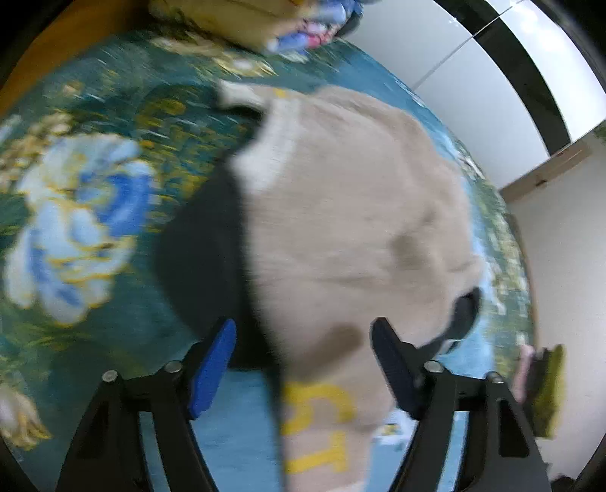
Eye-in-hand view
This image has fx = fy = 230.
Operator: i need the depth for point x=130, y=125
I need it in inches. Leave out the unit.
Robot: 6.0
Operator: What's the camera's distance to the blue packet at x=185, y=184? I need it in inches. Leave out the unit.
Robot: Not visible.
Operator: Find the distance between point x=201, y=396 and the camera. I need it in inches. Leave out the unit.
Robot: 2.4
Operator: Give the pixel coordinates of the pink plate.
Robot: Can't see any pink plate.
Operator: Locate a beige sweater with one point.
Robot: x=341, y=234
